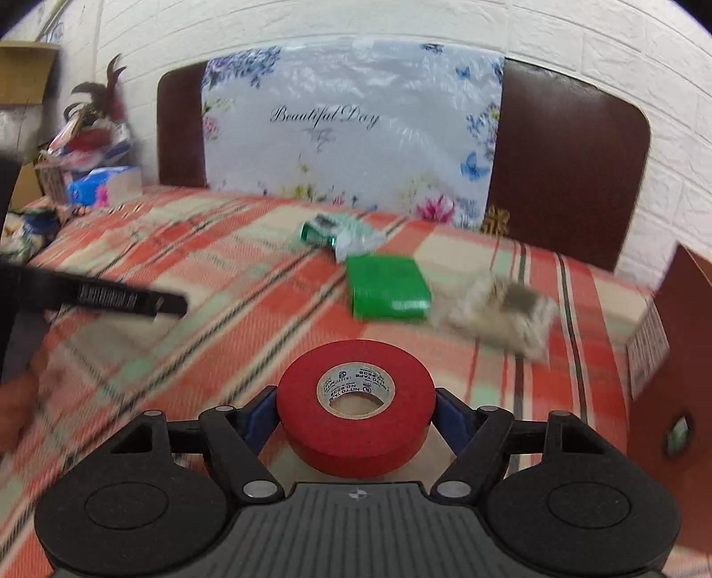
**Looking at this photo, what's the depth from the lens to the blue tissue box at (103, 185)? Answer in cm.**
39.7 cm.

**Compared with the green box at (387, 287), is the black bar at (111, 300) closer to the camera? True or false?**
True.

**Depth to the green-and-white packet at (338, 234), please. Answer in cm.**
29.0 cm.

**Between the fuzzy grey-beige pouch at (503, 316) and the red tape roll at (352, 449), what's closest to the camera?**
The red tape roll.

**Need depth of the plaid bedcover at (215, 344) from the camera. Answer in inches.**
7.6 in.

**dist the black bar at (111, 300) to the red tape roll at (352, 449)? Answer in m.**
0.142 m.

